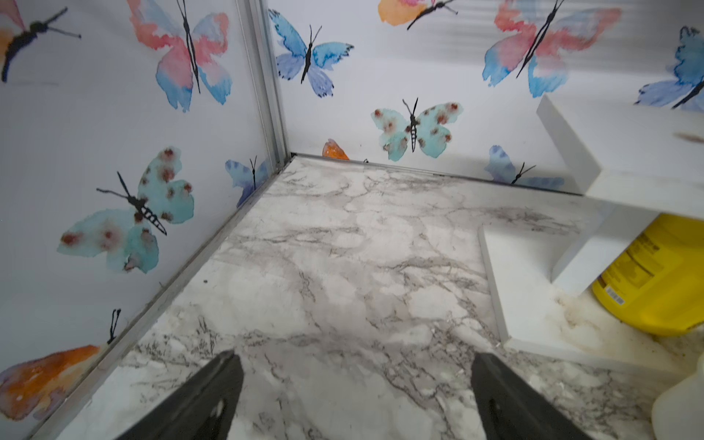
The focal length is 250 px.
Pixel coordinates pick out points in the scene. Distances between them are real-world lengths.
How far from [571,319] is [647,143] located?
0.487 feet

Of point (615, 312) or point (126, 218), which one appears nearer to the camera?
point (615, 312)

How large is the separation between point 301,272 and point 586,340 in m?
0.275

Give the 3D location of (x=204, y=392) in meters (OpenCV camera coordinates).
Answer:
(-0.046, 0.048, 0.075)

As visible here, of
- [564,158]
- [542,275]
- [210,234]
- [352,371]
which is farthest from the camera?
[210,234]

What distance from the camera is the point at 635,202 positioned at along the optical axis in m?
0.136

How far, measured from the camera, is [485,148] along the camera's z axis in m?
0.435

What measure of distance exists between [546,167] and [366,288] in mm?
389

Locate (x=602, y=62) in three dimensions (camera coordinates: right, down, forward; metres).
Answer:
(0.334, -0.205, 0.332)

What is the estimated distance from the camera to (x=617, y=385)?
0.204 meters

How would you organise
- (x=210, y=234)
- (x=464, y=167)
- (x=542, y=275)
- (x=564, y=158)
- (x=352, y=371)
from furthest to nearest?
(x=464, y=167)
(x=210, y=234)
(x=542, y=275)
(x=352, y=371)
(x=564, y=158)

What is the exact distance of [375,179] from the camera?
433 millimetres

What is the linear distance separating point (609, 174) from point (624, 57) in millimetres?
340

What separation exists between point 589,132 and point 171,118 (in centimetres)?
41.6

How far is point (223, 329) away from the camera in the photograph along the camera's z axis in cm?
23.4

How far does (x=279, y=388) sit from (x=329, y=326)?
6.2 cm

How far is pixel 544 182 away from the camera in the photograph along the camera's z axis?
1.451 ft

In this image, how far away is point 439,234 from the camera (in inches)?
13.03

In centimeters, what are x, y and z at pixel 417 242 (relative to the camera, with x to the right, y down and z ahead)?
(8.0, 2.2, 31.9)

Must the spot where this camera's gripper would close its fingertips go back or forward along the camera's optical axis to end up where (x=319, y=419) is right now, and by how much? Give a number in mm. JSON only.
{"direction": "forward", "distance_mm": 90}

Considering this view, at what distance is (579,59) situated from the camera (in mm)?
337

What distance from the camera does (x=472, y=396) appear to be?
19.7 centimetres

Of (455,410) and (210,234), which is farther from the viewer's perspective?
(210,234)

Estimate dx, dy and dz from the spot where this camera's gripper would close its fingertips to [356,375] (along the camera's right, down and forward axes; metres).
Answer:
(0.001, 0.069, 0.112)

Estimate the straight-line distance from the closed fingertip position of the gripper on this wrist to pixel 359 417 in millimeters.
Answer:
126

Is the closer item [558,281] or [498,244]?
[558,281]

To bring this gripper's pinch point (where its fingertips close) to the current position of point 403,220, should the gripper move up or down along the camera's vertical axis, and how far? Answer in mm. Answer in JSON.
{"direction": "up", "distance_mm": 55}
